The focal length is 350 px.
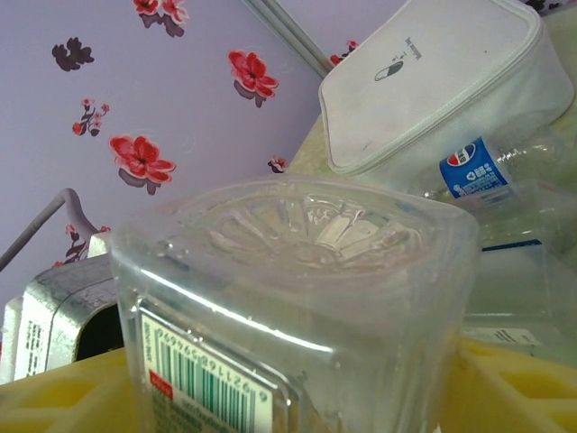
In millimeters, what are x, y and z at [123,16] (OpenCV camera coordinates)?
(-280, -335, 581)

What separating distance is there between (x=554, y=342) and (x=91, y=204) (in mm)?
640

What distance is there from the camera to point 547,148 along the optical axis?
0.30m

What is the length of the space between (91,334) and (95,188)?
0.58 meters

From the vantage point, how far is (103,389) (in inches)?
2.61

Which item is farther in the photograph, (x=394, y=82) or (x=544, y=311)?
(x=394, y=82)

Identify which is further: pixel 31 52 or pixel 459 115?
pixel 31 52

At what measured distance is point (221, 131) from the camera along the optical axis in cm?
68.7

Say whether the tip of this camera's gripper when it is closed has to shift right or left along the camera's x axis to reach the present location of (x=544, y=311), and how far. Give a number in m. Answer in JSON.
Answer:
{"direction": "right", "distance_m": 0.159}

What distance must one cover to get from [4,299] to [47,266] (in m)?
0.07

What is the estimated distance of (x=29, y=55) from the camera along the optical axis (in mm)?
528

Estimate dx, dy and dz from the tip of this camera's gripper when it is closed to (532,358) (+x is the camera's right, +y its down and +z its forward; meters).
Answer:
(0.049, -0.007, -0.020)

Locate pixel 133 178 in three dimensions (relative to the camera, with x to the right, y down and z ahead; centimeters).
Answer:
(-28.0, -6.9, 62.2)

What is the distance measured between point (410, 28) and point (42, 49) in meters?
0.54

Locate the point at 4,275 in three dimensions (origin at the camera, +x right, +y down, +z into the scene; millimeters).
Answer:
(-452, 92, 547)

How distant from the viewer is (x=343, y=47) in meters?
0.69

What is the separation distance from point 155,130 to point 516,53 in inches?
21.70

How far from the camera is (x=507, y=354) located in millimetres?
76

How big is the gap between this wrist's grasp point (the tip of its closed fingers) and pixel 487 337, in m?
0.23

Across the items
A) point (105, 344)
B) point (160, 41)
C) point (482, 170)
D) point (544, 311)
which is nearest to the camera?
point (105, 344)

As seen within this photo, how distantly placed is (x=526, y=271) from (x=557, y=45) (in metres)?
0.29

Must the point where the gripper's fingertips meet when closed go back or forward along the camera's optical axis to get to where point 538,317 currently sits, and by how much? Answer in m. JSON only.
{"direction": "forward", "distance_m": 0.128}

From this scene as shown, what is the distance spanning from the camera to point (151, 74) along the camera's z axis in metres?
0.61

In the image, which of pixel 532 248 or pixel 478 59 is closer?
pixel 532 248

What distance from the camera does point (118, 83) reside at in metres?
0.59

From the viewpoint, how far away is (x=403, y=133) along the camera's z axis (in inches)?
13.10

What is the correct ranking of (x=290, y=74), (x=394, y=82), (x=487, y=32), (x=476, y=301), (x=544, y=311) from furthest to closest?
(x=290, y=74)
(x=394, y=82)
(x=487, y=32)
(x=476, y=301)
(x=544, y=311)
